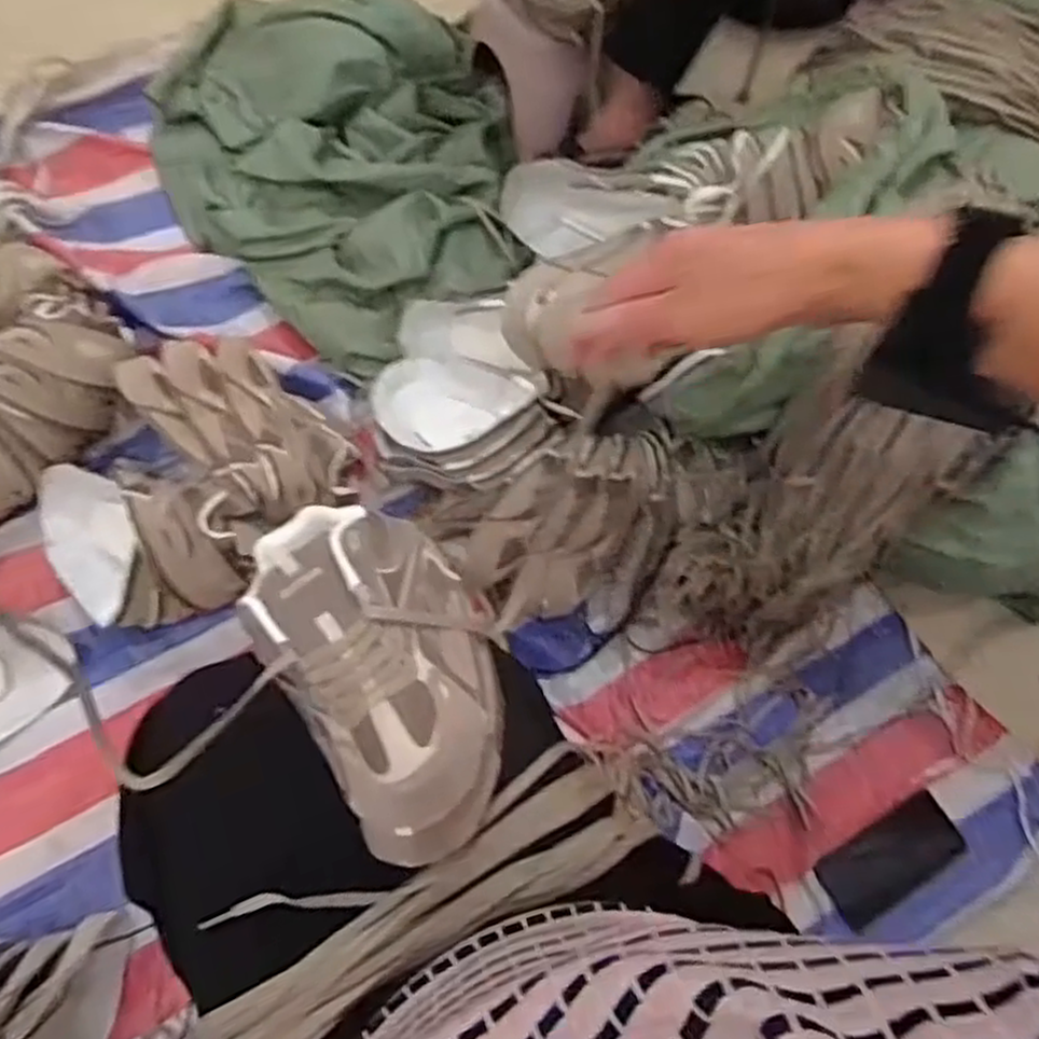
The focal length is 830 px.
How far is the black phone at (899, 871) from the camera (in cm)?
90.1
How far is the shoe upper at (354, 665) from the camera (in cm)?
56.9
